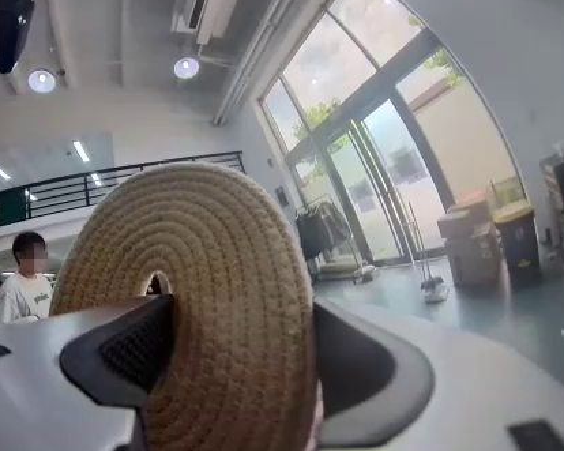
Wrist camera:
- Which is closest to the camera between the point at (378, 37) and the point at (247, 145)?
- Pretty sure it's the point at (378, 37).
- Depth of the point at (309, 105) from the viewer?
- I'd estimate 3.55 m.
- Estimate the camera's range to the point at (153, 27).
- It's about 2.50 m away.
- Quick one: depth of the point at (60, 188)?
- Depth: 2.74 m.
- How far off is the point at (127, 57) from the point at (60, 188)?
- It's about 3.40 m.
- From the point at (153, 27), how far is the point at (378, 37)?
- Roughly 4.31 m in a straight line.
